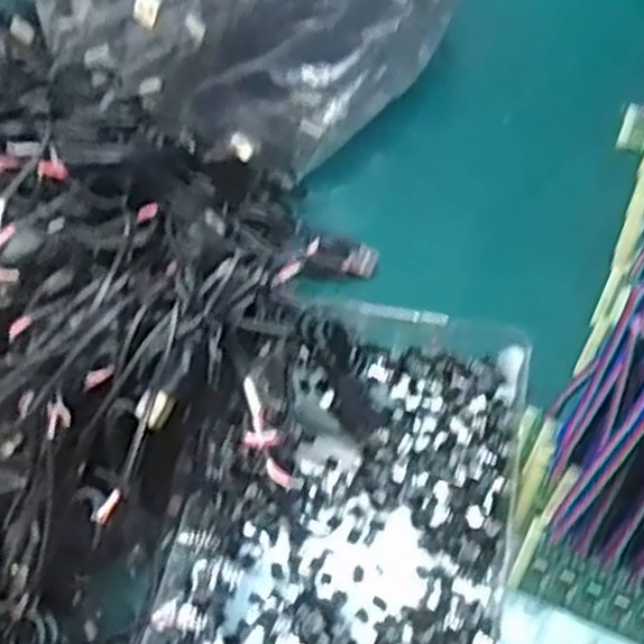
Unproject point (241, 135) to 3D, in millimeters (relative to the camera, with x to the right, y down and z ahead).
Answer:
(-41, -97, 472)

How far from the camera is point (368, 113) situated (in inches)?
19.14

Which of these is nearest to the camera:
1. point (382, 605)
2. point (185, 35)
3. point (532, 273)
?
point (382, 605)

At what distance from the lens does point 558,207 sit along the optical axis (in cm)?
49.5

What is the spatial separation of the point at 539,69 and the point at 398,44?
105 mm

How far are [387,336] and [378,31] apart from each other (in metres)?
0.16

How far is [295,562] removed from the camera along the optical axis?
0.39 metres

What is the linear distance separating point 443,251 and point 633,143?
4.91 inches

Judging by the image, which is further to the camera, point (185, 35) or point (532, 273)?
point (532, 273)

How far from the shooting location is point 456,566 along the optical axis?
0.38m

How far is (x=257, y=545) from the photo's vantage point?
0.39 m

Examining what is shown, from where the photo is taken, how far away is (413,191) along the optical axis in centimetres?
51.1

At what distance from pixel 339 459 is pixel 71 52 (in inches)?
9.68

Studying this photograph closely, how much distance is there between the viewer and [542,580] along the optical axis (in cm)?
36.8

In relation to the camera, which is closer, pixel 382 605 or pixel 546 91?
pixel 382 605

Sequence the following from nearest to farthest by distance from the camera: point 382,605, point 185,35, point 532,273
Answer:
point 382,605 → point 185,35 → point 532,273

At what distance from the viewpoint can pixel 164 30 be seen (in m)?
0.44

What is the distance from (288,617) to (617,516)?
0.14 metres

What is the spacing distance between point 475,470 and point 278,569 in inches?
3.85

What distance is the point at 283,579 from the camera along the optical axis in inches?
15.07

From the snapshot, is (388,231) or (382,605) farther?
(388,231)

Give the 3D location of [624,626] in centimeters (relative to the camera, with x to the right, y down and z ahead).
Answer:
(12.7, 12.8, 36.2)

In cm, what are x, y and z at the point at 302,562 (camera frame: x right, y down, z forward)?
(-0.8, 10.5, 38.5)
